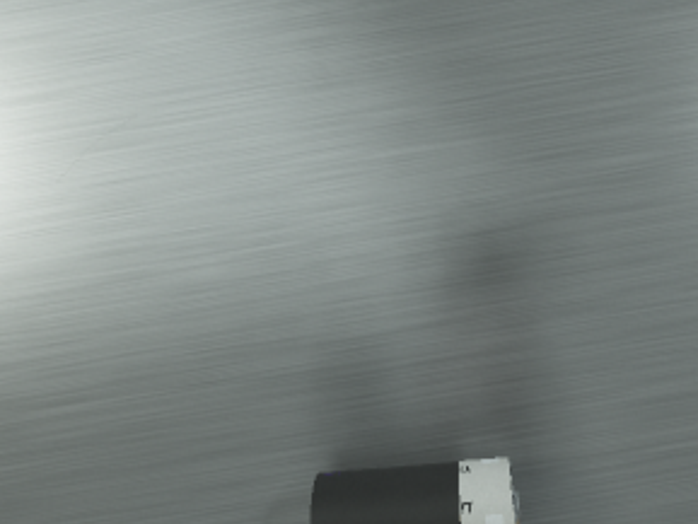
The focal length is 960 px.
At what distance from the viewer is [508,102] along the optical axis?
0.863ft

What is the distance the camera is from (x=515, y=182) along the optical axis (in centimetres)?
26.3

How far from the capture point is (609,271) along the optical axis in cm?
25.9

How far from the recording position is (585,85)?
26.0cm

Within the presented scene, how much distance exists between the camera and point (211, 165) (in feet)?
0.903

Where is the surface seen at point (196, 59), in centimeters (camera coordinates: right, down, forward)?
(-4.3, -5.8, 27.6)

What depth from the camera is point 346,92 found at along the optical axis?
0.270 m

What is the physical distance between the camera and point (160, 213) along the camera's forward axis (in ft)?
0.910

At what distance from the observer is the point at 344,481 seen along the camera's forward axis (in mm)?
251

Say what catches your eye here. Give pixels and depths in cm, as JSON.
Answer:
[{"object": "battery", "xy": [414, 520], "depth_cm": 24.2}]
